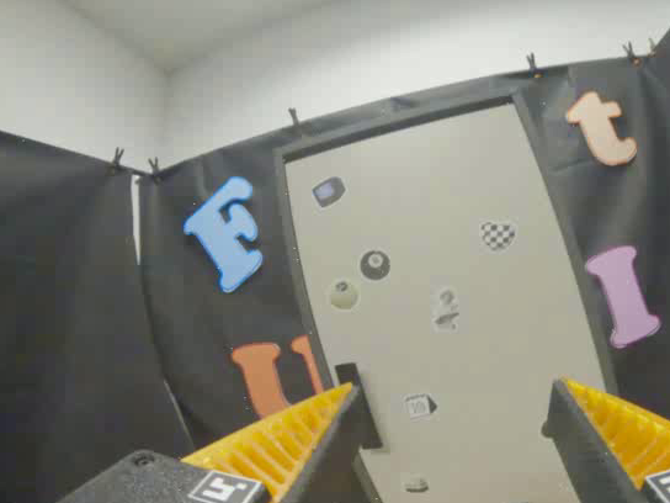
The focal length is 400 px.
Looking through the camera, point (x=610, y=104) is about 92.6 centimeters away.
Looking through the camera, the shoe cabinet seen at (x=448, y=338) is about 48.1 centimeters away.
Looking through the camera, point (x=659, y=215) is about 85.1 centimeters away.
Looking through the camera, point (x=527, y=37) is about 147.6 centimeters away.
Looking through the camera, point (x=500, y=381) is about 45.1 centimeters away.
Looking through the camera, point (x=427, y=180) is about 52.7 centimeters away.
